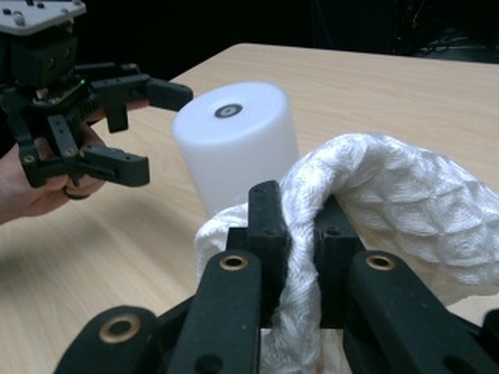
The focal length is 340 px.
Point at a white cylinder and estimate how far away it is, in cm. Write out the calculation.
Position in the image: (233, 128)
Edges: (187, 163), (290, 120)
Size in the image = √((290 − 187)² + (163 − 120)²) = 112 px
Real size ≈ 7.3 cm
Distance = focal length × real size / size in the image = 340 × 7.3 / 112 = 22.2 cm
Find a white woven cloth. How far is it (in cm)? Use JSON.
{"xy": [428, 212], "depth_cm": 10.0}
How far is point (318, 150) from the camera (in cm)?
9.5
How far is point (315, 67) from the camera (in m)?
0.541
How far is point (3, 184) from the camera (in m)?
0.264
